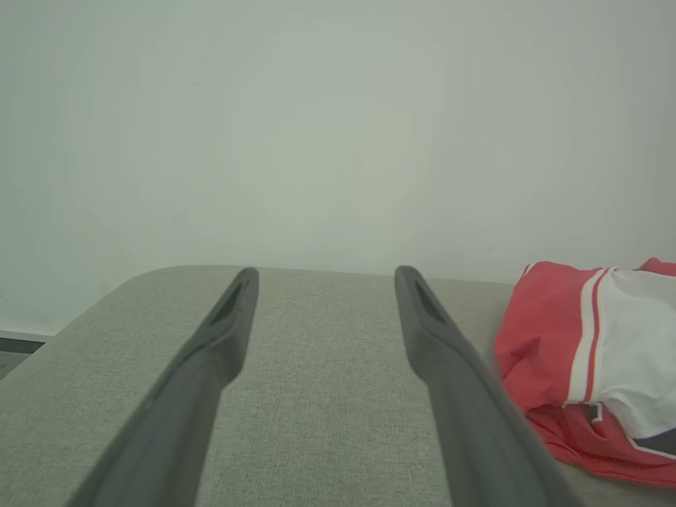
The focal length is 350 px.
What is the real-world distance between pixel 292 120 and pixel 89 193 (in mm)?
417

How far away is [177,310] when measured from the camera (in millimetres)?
390

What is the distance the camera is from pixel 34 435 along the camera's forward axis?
9.13 inches

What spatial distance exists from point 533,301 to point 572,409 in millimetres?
114

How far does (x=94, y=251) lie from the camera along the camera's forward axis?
2.192ft

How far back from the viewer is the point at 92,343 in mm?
335

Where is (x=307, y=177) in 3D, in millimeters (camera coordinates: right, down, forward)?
(-55, -135, 612)

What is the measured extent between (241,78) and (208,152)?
0.14 m

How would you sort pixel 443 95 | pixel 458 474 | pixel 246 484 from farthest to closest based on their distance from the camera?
1. pixel 443 95
2. pixel 246 484
3. pixel 458 474

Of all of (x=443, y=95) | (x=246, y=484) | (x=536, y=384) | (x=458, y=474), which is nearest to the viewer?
(x=458, y=474)

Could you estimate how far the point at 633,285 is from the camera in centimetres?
27.5

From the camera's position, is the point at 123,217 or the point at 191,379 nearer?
the point at 191,379

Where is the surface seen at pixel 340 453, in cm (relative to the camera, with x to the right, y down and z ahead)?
(0.2, 13.9, 23.0)

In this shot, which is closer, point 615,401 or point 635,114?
point 615,401

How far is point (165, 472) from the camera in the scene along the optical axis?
0.05 m

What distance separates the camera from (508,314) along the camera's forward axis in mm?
342

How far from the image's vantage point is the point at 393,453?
23.1 centimetres

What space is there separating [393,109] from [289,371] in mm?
461

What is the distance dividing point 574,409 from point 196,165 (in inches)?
24.61

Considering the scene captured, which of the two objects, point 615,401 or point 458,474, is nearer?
point 458,474

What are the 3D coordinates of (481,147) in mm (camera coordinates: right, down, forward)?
(242, -179, 593)

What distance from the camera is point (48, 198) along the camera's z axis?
0.63 m

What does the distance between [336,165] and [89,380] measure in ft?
1.55
